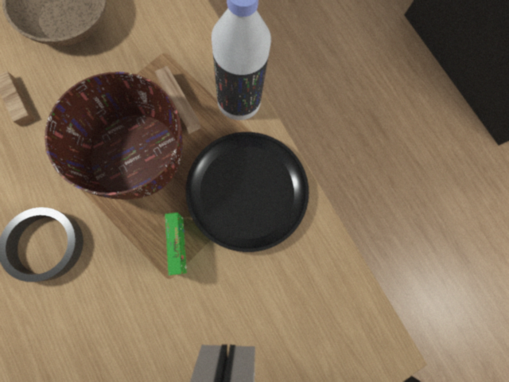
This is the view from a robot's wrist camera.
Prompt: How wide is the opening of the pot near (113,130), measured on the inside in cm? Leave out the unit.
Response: 15.1

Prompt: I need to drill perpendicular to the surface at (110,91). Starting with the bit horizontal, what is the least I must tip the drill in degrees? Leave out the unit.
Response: 7

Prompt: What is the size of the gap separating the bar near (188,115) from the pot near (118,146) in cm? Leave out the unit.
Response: 1.3

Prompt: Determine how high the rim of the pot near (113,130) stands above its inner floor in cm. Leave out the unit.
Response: 8.8

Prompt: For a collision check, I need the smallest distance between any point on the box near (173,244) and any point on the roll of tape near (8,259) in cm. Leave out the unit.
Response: 12.0

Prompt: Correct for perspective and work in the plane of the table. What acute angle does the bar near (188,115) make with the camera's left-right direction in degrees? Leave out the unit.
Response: 60

